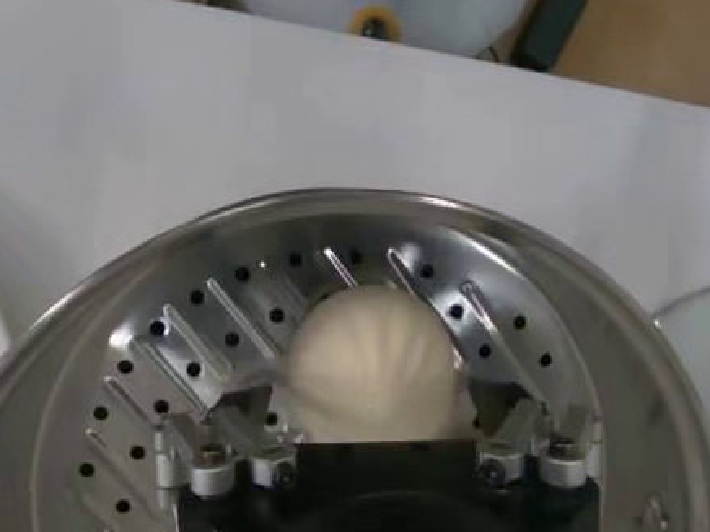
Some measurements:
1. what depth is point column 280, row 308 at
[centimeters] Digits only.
24.7
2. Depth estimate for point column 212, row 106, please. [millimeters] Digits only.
374
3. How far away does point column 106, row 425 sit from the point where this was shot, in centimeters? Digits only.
24.6
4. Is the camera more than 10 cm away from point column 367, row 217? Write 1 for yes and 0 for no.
1
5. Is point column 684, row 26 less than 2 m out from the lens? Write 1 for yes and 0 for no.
1
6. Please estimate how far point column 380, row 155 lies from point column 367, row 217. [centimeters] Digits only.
16.4
